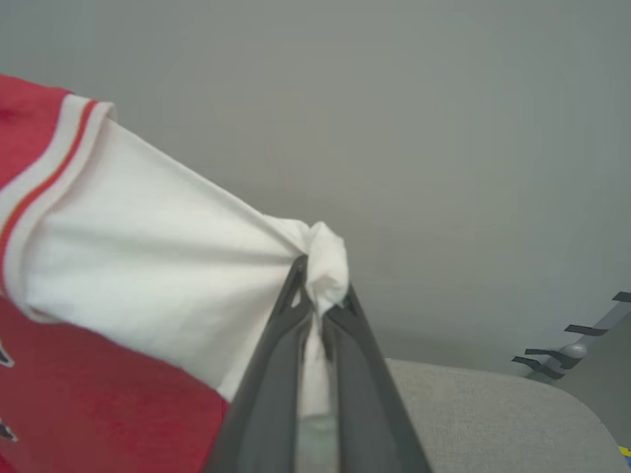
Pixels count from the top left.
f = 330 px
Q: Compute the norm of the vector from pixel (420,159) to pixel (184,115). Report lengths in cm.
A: Approx. 29.6 cm.
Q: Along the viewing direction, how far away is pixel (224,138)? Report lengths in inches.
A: Approx. 16.0 in.
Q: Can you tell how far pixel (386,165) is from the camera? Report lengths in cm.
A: Approx. 41.6 cm.
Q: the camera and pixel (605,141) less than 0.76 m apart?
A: Yes.
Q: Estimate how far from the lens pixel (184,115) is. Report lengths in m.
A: Approx. 0.387 m.
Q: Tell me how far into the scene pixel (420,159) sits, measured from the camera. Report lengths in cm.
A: Approx. 40.8 cm.
